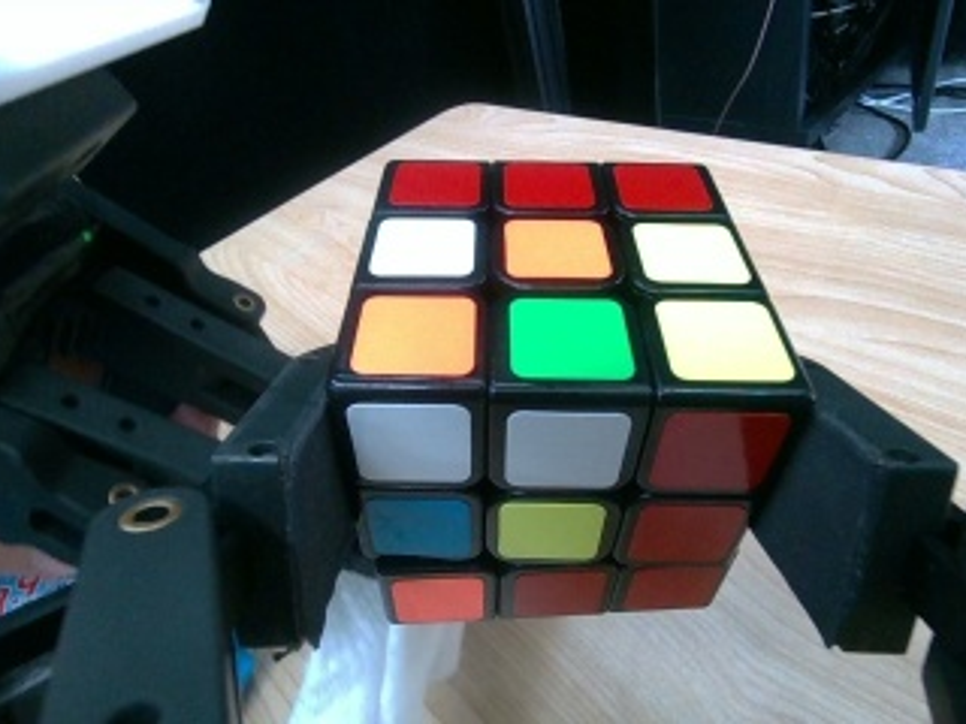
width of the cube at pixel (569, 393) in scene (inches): 2
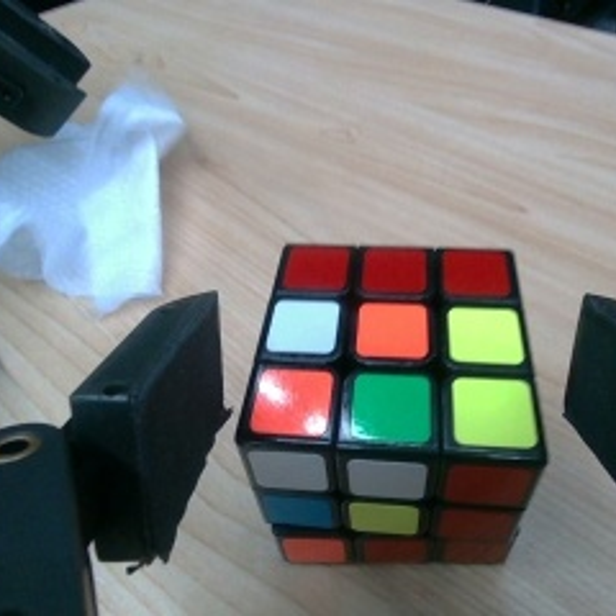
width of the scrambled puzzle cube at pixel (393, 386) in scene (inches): 2
